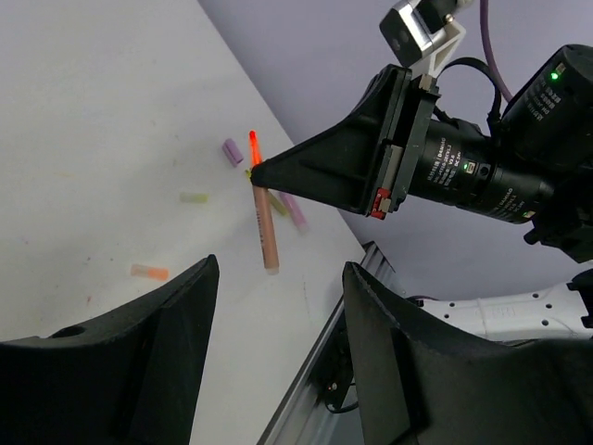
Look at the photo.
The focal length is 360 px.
The spot at pixel [563, 300] is at a depth of 0.450 m.
A straight line from the spot at pixel [563, 300] to the spot at pixel [132, 171] would be 0.562 m long.
Checking the spot at pixel [25, 106] against the spot at pixel [304, 172], the farther from the camera turns out to be the spot at pixel [25, 106].
